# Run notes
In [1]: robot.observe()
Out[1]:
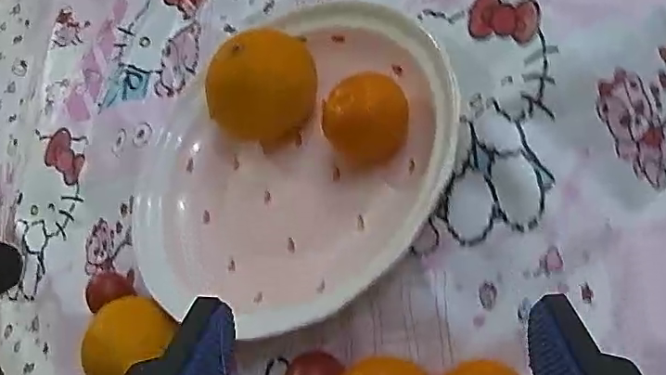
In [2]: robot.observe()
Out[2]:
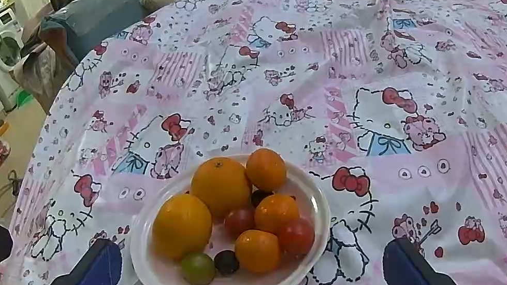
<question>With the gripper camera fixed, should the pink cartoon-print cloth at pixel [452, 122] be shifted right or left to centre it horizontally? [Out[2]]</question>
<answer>left</answer>
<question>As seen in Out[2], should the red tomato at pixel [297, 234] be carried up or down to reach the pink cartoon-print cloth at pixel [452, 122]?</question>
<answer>up</answer>
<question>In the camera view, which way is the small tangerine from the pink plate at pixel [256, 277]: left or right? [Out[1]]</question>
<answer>right</answer>
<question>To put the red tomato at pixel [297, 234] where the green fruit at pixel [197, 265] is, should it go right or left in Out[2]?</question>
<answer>left</answer>
